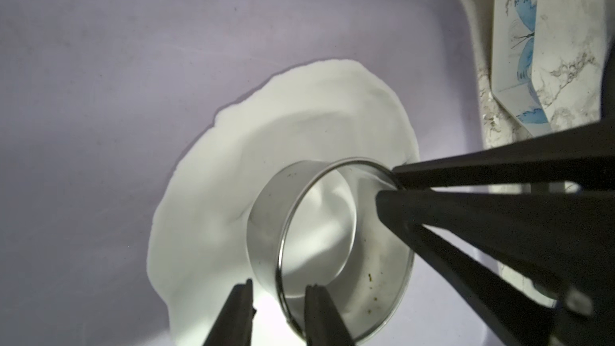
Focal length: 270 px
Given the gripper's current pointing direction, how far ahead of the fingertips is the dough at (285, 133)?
64 mm
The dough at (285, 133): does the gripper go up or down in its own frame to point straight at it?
up
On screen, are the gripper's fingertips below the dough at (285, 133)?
yes
